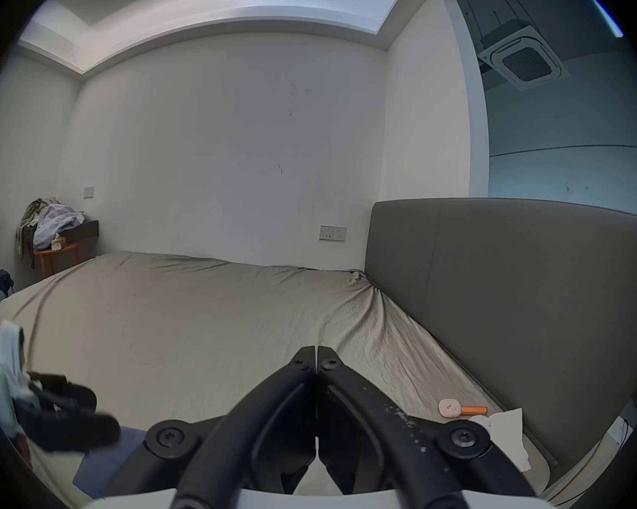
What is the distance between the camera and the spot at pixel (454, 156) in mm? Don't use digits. six hundred fifty-seven millimetres
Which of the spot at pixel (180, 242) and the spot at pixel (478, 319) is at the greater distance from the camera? the spot at pixel (180, 242)
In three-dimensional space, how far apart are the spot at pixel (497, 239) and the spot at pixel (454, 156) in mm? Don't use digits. four hundred twenty-seven millimetres
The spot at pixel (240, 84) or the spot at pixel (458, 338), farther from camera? the spot at pixel (240, 84)
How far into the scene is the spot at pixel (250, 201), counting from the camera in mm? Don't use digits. one thousand three hundred fourteen millimetres
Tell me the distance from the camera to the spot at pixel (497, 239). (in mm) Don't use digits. four hundred thirteen millimetres
